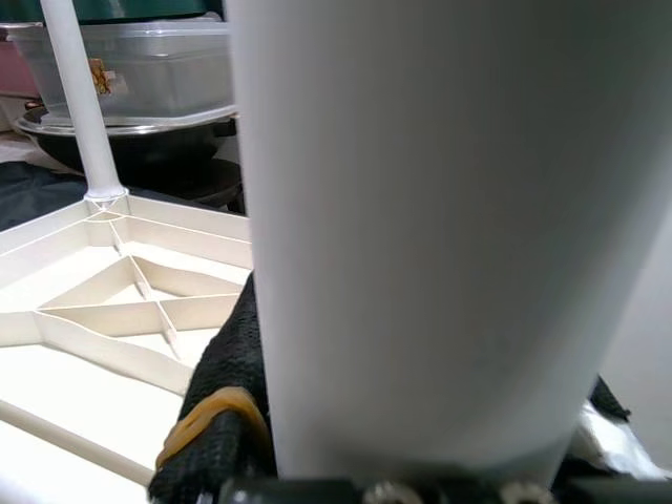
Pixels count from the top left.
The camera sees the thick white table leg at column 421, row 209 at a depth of 49 millimeters.
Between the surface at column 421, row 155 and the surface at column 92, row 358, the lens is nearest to the surface at column 421, row 155.
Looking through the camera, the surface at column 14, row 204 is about 416 millimeters away.
